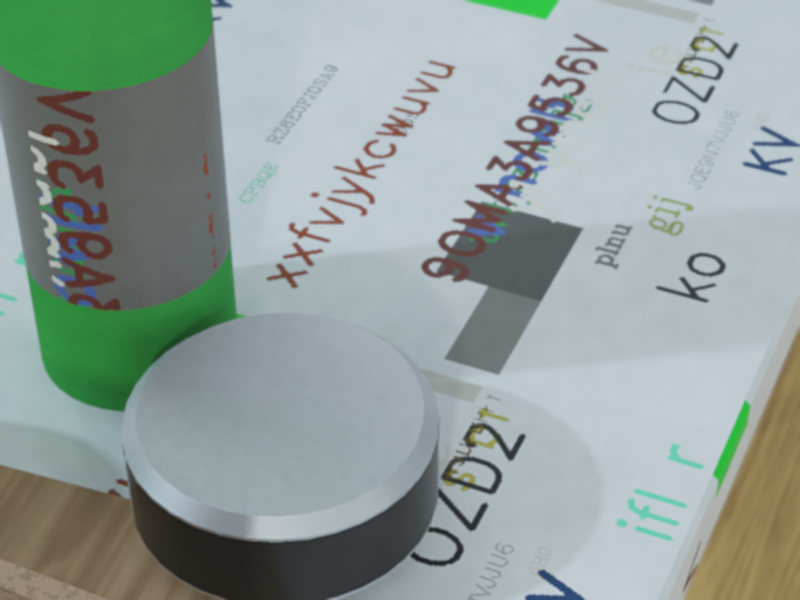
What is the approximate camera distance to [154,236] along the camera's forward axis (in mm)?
532

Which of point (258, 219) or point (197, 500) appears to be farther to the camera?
point (258, 219)

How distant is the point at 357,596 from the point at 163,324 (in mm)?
97

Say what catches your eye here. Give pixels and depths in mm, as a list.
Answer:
- can [282, 458]: 507 mm

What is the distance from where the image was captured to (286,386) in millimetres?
527

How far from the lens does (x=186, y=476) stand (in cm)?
50.2

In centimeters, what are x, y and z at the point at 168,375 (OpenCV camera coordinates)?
(-6.3, 2.1, 53.0)

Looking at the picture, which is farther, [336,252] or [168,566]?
[336,252]

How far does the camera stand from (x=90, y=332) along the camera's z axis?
55.3 centimetres

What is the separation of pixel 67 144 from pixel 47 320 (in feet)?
0.24

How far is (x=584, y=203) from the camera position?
0.65m

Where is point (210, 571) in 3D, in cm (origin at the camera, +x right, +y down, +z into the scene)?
(-4.9, 7.0, 50.5)

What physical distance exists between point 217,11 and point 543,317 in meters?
0.20

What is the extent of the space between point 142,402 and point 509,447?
10.9 centimetres

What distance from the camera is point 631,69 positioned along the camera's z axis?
702mm

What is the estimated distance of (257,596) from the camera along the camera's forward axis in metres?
0.51

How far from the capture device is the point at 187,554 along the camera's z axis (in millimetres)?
506

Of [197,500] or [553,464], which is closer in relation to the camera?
[197,500]
